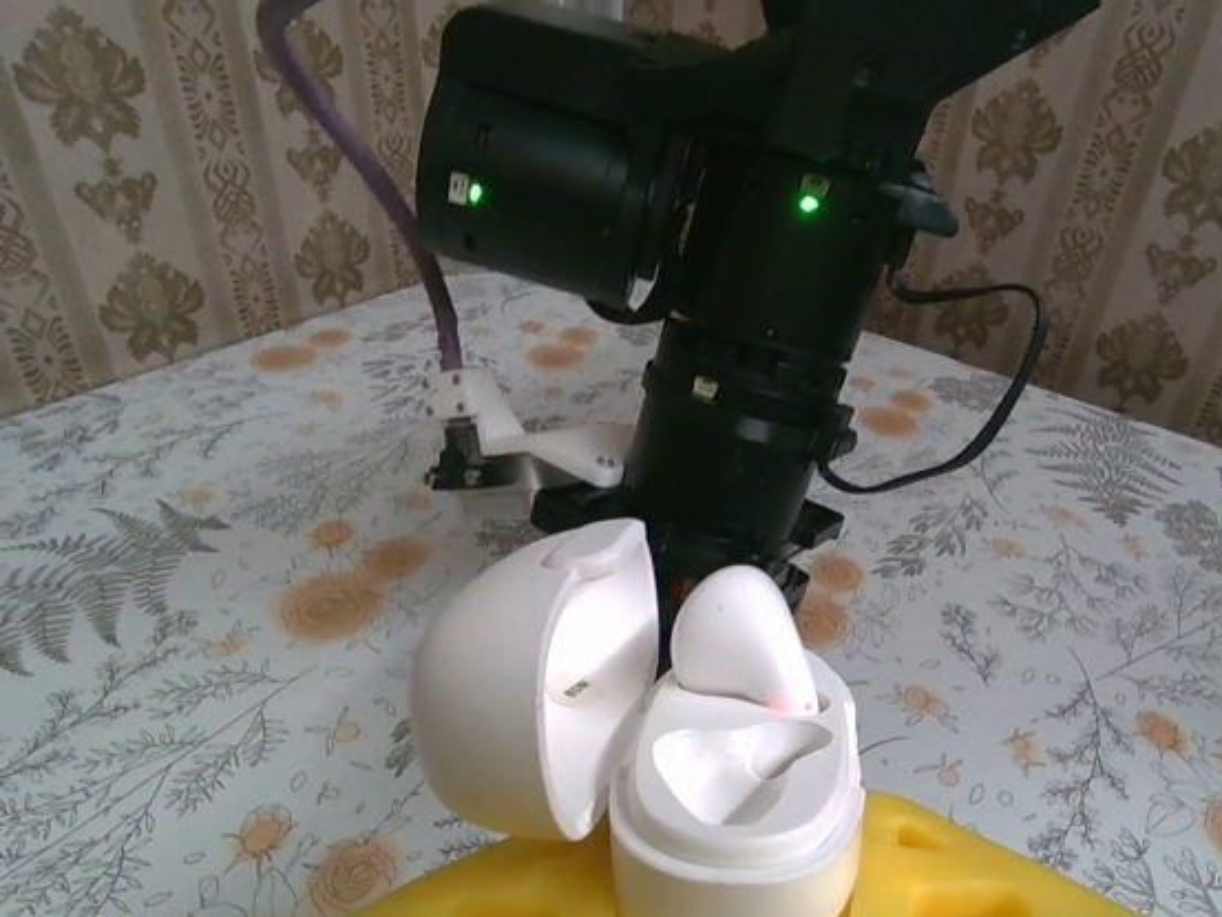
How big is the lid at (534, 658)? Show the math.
True size ≈ 2.4 cm
Opposite edges: (534, 544), (534, 836)
Size in the image = 836 - 544 = 292 px
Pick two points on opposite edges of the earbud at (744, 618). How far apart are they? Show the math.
True size ≈ 1.4 cm
Opposite edges: (744, 566), (744, 697)
Size in the image = 697 - 566 = 131 px
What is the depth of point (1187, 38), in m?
0.555
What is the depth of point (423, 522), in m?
0.447
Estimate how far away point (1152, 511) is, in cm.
52.0
